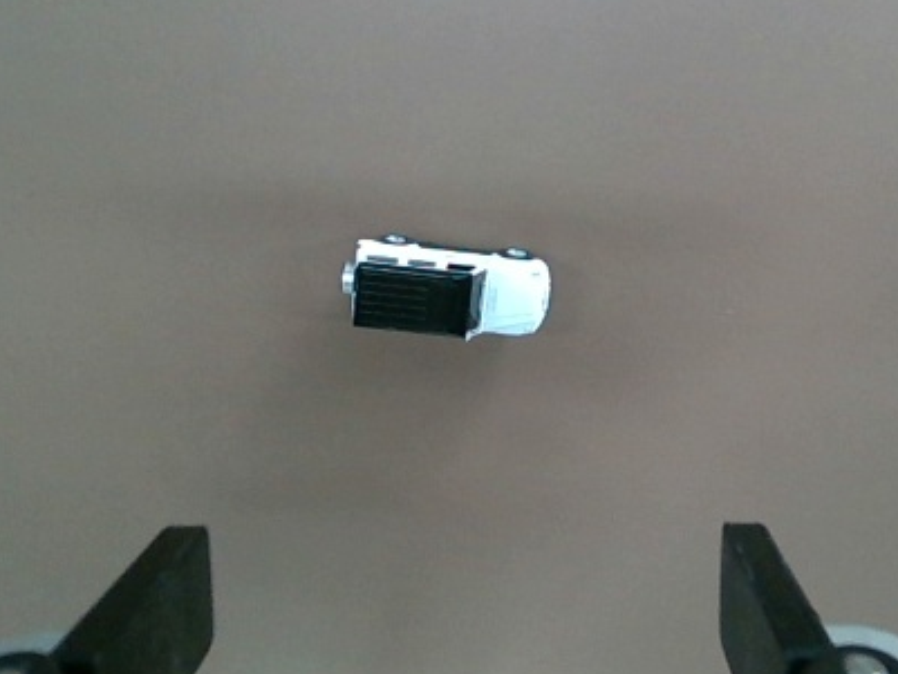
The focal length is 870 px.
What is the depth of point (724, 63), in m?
0.56
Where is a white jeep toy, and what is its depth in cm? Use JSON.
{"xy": [408, 283], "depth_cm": 53.5}
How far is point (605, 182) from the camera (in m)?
0.57
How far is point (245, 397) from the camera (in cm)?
59.8
